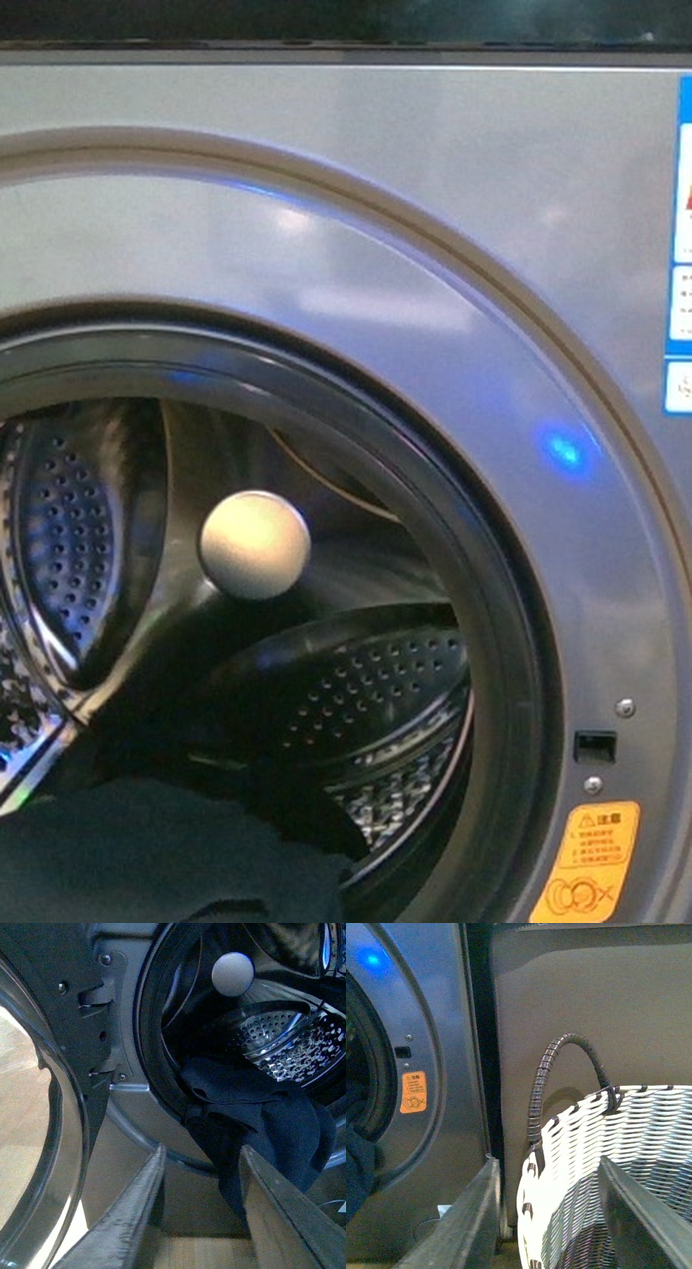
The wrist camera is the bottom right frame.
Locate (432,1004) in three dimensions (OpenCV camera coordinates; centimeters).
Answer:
(-9.9, -10.5, 32.9)

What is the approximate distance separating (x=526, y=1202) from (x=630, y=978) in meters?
0.274

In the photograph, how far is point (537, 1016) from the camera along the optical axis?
0.356 meters

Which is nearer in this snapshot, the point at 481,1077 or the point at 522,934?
the point at 522,934

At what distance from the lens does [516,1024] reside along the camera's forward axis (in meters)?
0.364

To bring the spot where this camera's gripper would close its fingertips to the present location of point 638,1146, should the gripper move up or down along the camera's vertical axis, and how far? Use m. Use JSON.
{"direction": "down", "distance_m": 0.047}

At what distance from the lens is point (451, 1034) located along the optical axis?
1.139 ft

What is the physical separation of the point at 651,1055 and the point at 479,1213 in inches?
14.28

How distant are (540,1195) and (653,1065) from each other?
0.244 meters

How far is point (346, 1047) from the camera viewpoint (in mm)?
798

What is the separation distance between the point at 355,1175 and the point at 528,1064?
0.313 metres

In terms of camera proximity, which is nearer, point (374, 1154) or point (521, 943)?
point (521, 943)

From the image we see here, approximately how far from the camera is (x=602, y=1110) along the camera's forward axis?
33.9 centimetres

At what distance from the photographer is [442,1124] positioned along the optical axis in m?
0.412

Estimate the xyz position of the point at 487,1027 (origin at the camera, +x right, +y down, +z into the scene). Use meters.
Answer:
(-0.042, -0.090, 0.377)

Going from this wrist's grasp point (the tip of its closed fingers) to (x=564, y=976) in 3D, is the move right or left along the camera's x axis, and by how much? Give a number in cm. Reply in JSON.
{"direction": "right", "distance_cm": 4.4}

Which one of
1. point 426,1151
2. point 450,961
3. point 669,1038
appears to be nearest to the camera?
point 450,961

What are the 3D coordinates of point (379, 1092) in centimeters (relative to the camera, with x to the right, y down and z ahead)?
(-19.4, -0.4, 39.7)

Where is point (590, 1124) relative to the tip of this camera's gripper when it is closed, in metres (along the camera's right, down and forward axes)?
(0.077, 0.010, 0.239)

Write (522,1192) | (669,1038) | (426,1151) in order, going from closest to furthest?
(522,1192) < (669,1038) < (426,1151)

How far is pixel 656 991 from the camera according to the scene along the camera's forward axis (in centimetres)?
33.6

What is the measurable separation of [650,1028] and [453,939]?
0.829ft

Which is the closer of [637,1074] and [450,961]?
[450,961]

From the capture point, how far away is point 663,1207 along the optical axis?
0.071 m

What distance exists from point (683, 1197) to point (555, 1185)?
0.246 m

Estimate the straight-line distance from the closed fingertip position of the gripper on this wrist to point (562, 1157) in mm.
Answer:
226

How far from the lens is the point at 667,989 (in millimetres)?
334
